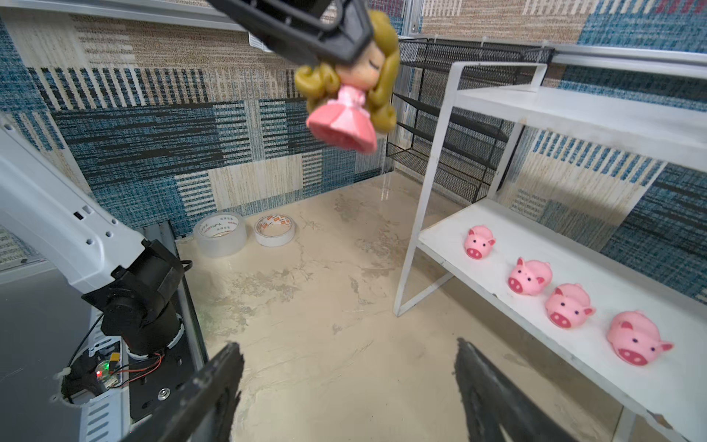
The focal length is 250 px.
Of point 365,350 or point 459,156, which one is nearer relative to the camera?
point 365,350

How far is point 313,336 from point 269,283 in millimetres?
138

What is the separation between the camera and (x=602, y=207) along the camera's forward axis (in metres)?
0.530

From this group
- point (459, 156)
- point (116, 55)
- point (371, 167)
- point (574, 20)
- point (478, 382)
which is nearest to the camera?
point (478, 382)

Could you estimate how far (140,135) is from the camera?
50.5cm

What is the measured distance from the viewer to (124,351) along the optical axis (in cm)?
35.5

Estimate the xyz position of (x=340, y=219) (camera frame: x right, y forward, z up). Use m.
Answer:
(-0.024, 0.658, -0.004)

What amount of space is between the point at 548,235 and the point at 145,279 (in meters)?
0.541

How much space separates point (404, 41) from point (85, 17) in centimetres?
64.0

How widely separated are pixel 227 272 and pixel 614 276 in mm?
598

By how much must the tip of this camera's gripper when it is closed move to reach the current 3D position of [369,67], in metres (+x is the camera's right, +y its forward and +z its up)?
(0.009, 0.009, 0.109)

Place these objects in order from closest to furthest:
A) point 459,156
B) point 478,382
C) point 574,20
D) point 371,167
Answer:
point 478,382
point 574,20
point 459,156
point 371,167

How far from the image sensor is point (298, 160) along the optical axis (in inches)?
29.29

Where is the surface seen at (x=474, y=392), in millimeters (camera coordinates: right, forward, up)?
(41, 82, -54)

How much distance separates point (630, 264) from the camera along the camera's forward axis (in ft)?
1.698

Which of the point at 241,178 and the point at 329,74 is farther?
the point at 241,178

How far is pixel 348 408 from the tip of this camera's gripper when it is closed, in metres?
0.291

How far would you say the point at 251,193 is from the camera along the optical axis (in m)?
0.703

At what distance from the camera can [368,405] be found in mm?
325

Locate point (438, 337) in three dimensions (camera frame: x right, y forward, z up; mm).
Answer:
(145, 406, -184)

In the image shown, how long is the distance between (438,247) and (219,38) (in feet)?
1.870

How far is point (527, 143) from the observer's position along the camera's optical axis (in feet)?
2.002

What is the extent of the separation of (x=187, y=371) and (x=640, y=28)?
2.879 feet

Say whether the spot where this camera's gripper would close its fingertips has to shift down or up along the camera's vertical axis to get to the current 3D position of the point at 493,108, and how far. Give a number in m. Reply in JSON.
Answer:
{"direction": "up", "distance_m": 0.140}

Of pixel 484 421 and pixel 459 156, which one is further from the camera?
pixel 459 156

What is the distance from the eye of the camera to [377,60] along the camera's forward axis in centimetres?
10.4

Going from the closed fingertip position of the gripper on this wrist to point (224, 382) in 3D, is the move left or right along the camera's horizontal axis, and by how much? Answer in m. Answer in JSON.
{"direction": "left", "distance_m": 0.040}
